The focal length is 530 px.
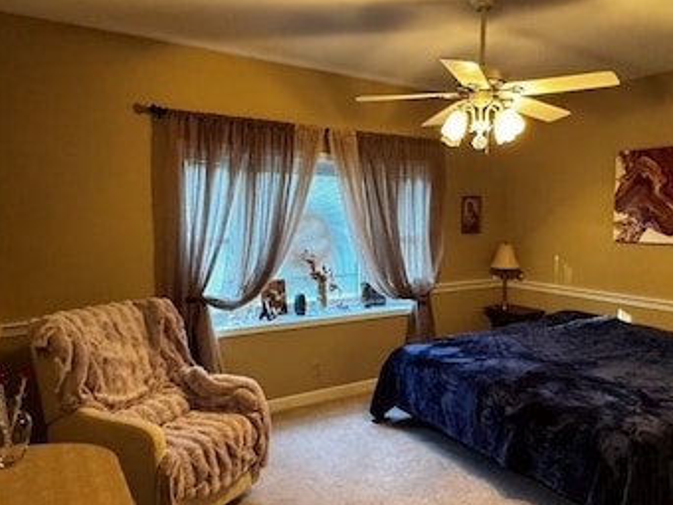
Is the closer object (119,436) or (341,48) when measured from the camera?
(119,436)

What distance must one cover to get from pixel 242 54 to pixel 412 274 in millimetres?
2170

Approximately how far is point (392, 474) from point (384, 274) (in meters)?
1.74

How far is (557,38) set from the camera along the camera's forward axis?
324 cm

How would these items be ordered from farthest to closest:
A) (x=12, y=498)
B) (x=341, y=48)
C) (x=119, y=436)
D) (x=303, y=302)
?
(x=303, y=302) → (x=341, y=48) → (x=119, y=436) → (x=12, y=498)

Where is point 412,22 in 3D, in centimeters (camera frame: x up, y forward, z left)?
(129, 303, -44)

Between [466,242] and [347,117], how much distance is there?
1.66 meters

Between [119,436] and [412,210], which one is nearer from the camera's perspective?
[119,436]

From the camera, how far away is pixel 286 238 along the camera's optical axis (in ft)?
12.7

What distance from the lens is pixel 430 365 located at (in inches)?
132

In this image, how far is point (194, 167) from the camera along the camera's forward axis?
354 centimetres

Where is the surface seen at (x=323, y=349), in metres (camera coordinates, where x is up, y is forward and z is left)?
(-0.77, 4.22, 0.09)

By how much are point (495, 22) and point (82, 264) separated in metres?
2.83

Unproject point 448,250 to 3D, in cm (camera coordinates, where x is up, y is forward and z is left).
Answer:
(1, 485, -104)

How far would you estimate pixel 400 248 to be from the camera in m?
4.44

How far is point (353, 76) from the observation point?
4204mm

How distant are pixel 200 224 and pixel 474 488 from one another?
2.32 m

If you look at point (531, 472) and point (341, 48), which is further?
point (341, 48)

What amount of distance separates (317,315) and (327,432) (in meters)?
0.97

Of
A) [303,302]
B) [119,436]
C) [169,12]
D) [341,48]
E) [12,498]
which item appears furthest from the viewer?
[303,302]

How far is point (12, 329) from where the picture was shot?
3.13 m

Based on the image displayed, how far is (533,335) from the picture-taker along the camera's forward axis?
378 centimetres

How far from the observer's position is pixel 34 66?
314cm
